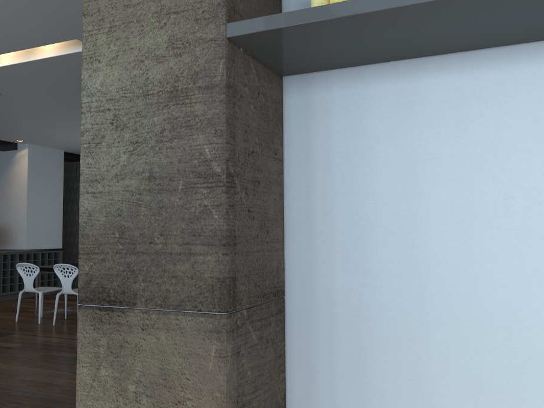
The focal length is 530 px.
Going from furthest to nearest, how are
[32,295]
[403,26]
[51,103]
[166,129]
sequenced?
1. [32,295]
2. [51,103]
3. [166,129]
4. [403,26]

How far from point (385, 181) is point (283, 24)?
0.58 m

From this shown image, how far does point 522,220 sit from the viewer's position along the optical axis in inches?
58.8

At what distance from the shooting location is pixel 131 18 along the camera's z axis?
1563 mm

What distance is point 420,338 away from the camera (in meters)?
1.59

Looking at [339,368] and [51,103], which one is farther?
[51,103]

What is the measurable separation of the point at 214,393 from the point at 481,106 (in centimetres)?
110

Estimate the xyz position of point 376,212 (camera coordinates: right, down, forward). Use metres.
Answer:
(0.32, 0.03, 1.66)

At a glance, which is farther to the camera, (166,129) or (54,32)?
(54,32)

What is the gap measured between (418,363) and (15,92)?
646cm

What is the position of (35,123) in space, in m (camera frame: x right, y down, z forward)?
(-3.79, -1.29, 8.44)

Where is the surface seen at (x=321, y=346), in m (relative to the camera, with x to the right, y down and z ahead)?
(0.16, 0.45, 1.70)

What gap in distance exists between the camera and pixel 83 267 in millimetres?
1589

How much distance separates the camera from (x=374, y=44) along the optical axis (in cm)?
150

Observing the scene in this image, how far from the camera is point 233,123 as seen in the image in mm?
1457

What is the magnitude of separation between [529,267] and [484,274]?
0.12m

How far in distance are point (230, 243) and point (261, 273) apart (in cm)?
22

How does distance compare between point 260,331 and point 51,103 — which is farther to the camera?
point 51,103

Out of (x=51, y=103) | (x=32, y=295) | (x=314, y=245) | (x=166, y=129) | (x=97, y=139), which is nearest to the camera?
(x=166, y=129)

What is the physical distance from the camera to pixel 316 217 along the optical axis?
68.2 inches

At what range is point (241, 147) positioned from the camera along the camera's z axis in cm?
150

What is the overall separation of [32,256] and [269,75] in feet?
32.8

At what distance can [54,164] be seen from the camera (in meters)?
10.9
